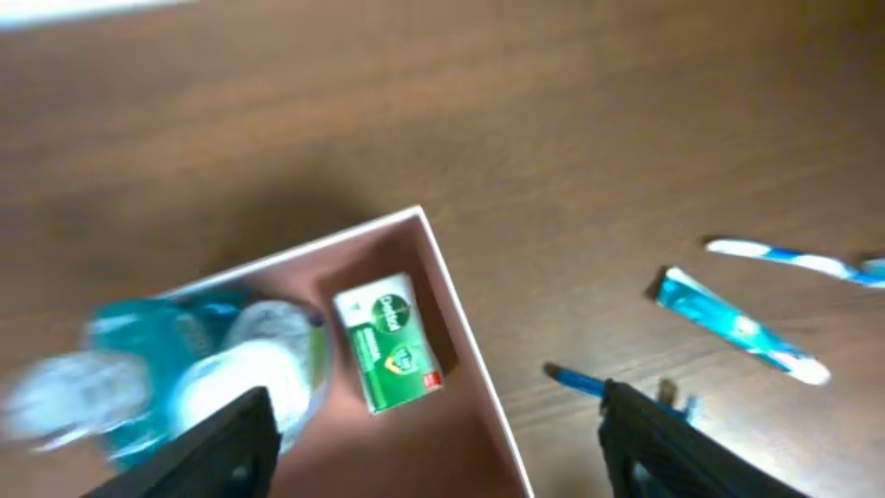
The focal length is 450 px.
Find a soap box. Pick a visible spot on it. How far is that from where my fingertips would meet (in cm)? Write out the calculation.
Where the fingertips would meet: pixel (439, 409), depth ≈ 9.5 cm
Soap box: pixel (392, 345), depth ≈ 31.8 cm
Forward = object depth − fingertip depth = 31.8 − 9.5 = 22.3 cm
Right of the fingertips ≈ -3.6 cm
Down from the fingertips ≈ 3.4 cm
Total distance = √(forward² + right² + down²) = √(22.3² + (-3.6)² + 3.4²) = 22.8 cm
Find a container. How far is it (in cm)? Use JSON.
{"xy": [457, 318], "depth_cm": 27.7}
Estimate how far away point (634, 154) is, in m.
0.398
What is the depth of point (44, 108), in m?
0.347
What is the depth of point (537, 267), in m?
0.372
